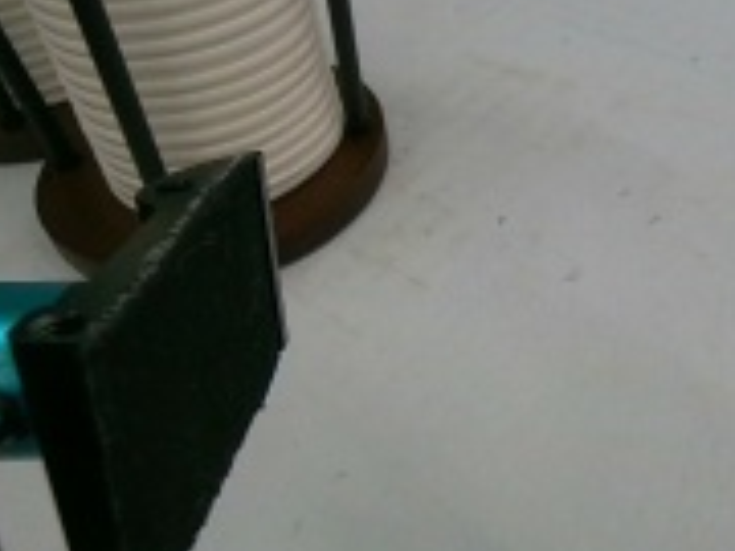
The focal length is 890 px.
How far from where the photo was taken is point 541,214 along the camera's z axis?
0.26 meters

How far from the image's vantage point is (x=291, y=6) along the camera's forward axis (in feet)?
0.79

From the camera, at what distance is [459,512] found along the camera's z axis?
0.19m

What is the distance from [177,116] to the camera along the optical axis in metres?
0.24

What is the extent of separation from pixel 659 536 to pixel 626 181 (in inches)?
4.60

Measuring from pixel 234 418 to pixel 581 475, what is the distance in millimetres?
113

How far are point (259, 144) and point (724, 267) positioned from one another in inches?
5.14

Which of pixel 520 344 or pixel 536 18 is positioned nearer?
pixel 520 344

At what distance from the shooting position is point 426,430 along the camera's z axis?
0.21 m

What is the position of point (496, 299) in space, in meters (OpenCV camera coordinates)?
(0.035, 0.007, 0.234)

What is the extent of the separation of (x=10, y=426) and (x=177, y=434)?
0.01m

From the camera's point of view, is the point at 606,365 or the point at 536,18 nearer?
the point at 606,365

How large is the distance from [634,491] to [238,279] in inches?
4.66

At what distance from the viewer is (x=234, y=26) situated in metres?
0.23

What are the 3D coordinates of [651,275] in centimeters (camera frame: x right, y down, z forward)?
(7.6, 0.0, 22.9)

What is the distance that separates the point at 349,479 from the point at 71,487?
131 millimetres

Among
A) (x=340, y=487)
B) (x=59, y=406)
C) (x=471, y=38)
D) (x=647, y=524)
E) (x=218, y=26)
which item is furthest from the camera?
(x=471, y=38)

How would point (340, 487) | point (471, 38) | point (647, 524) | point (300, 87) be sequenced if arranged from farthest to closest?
point (471, 38), point (300, 87), point (340, 487), point (647, 524)

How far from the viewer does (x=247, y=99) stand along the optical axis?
0.24 m

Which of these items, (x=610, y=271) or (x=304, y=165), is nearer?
(x=610, y=271)

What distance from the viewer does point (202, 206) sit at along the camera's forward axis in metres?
0.10

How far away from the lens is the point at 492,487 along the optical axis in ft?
0.64

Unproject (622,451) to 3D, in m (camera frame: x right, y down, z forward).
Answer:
(0.057, 0.039, 0.193)
